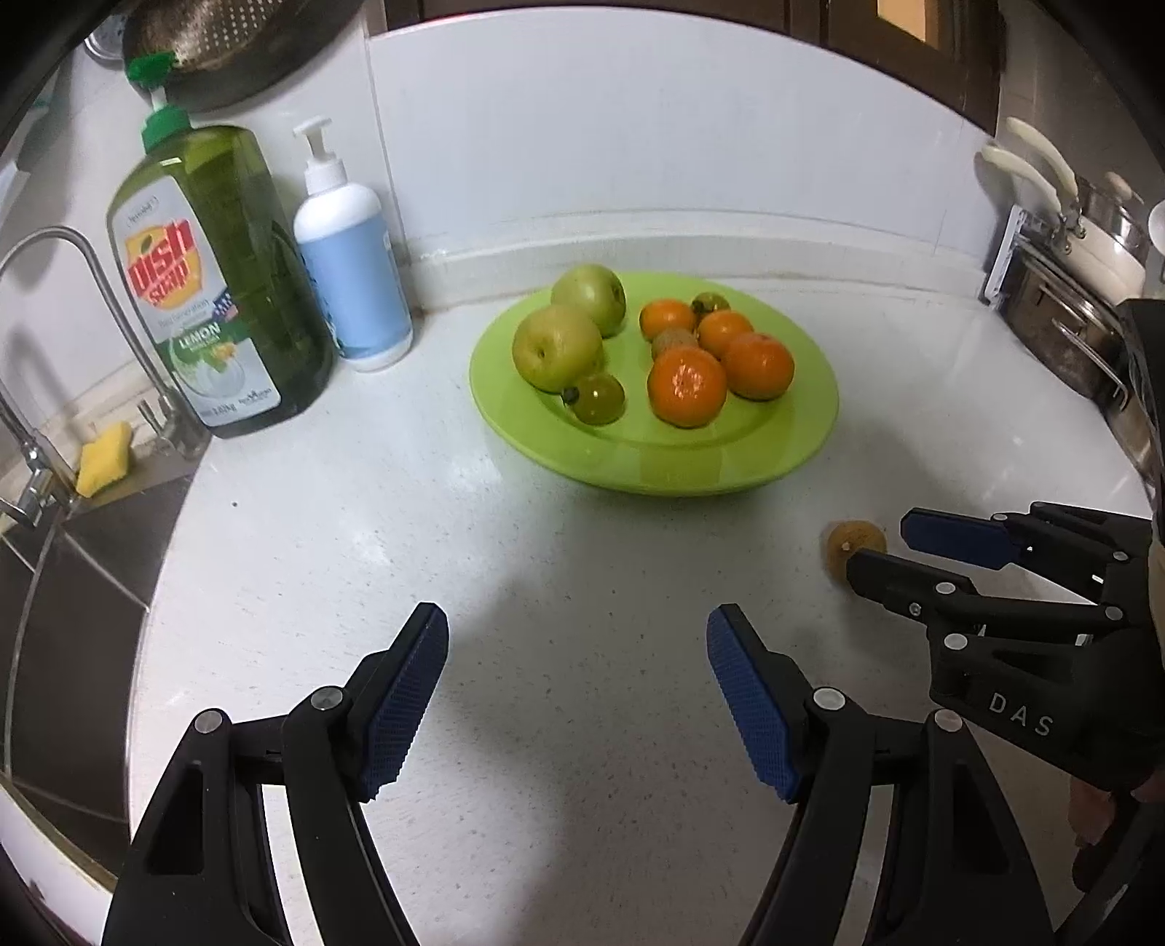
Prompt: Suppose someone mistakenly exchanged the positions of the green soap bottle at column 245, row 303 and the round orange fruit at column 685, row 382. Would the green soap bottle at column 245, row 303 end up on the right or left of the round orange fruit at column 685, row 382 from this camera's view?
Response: Right

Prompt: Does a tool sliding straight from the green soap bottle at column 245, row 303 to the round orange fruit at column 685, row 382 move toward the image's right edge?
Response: Yes

